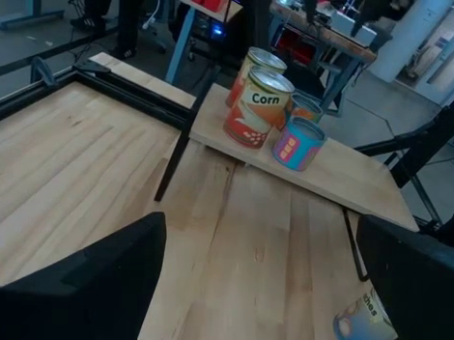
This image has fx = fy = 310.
* **the blue can grasp width (millimetres):** 58
* **the blue can camera distance (millimetres):** 452
